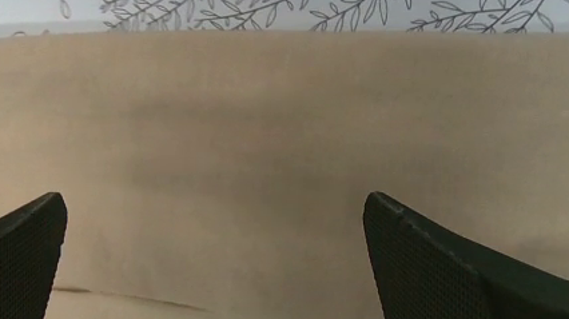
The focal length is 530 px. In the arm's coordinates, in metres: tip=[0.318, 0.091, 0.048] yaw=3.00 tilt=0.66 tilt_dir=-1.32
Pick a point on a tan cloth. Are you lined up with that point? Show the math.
Tan cloth: at (213, 160)
Going straight down, the gripper lands at: (244, 164)
Gap right in the image ≈ -0.012 m
Gap up in the image ≈ 0.000 m
Image right, in the arm's axes = (cos(yaw), sin(yaw)) = (cos(3.00), sin(3.00)) = (-0.990, 0.141)
Image up, in the arm's axes = (-sin(yaw), cos(yaw)) = (-0.141, -0.990)
Move = gap right × image right + gap up × image up = -0.012 × (-0.990, 0.141) + 0.000 × (-0.141, -0.990) = (0.012, -0.002) m
New position = tip + move = (0.318, 0.091) + (0.012, -0.002) = (0.330, 0.089) m
Length of the move = √(0.012² + (-0.002)²) = 0.012 m
Lined up (within 0.02 m)? 0.012 < 0.02, so yes
